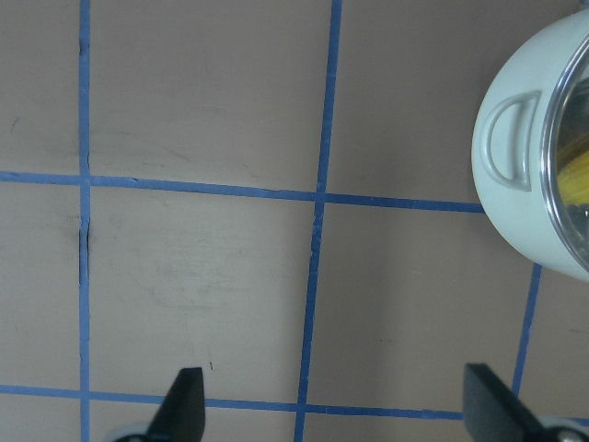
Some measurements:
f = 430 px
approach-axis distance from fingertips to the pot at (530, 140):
0.159 m
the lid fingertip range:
0.329 m
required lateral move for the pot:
right
